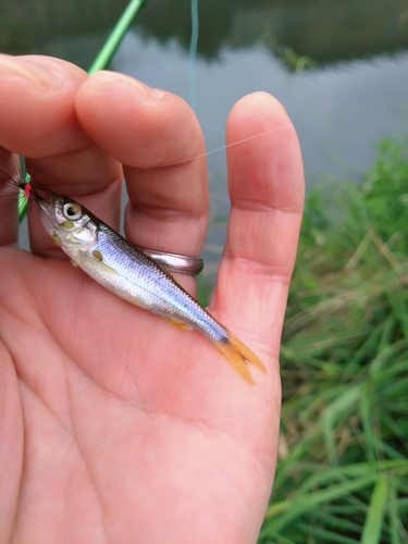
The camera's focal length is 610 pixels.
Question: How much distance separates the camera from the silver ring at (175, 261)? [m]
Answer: approx. 0.150 meters

